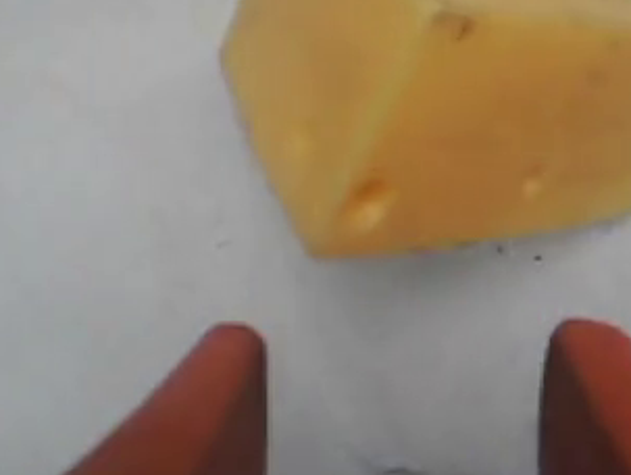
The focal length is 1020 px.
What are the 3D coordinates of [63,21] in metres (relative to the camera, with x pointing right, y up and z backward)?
(-0.038, 0.033, -0.158)

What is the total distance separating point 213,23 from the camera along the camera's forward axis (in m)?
0.16

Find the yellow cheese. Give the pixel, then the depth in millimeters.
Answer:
(463,98), 118 millimeters

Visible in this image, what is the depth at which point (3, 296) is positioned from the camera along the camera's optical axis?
0.601 feet

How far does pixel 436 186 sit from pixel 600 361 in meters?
0.03

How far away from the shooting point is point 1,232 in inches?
6.97

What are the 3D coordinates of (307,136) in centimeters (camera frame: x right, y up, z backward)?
(-0.1, 1.2, -12.6)

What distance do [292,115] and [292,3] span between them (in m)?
0.02

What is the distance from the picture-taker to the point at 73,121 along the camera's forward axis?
16.6 cm

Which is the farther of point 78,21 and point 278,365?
point 278,365

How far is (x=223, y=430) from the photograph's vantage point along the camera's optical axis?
97 millimetres

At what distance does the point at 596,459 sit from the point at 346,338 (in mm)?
90

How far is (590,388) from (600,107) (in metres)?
0.05

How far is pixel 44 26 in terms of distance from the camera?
0.16 metres

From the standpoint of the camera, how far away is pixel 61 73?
0.16m

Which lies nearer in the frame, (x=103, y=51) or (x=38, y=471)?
(x=103, y=51)

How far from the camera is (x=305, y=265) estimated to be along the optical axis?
177 mm

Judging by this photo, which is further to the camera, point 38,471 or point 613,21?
point 38,471
